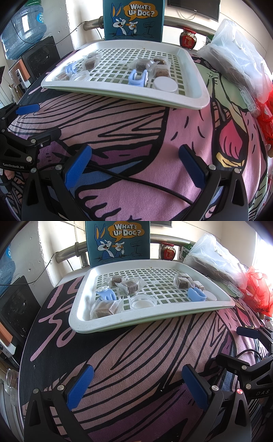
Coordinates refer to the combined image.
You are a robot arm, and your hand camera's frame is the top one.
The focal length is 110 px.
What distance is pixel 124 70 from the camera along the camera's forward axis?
0.627ft

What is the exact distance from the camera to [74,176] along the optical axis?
0.063 m

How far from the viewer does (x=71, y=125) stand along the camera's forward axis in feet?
0.431

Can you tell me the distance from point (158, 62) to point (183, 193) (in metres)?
0.206

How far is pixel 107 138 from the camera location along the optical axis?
12.1 centimetres

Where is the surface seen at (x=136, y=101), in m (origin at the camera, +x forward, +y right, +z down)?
(0.156, 0.001, -0.021)

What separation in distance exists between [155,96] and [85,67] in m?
0.174

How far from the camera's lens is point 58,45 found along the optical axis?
354 mm

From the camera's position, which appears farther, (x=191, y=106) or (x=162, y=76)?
(x=162, y=76)

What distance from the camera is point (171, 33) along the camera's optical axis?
1.362ft

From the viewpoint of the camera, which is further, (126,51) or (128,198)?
(126,51)

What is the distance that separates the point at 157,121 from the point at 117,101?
68mm

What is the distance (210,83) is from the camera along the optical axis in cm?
19.3

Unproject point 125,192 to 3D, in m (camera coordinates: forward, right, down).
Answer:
(0.083, -0.010, 0.078)

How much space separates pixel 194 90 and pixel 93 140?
160 millimetres

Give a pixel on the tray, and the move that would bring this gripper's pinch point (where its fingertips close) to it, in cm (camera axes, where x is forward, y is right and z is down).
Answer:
(196, 100), offset (-1.9, 7.2, -5.4)

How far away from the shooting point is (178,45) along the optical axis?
0.390 metres

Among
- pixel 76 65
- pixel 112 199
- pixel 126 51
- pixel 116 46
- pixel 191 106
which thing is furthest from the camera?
pixel 116 46
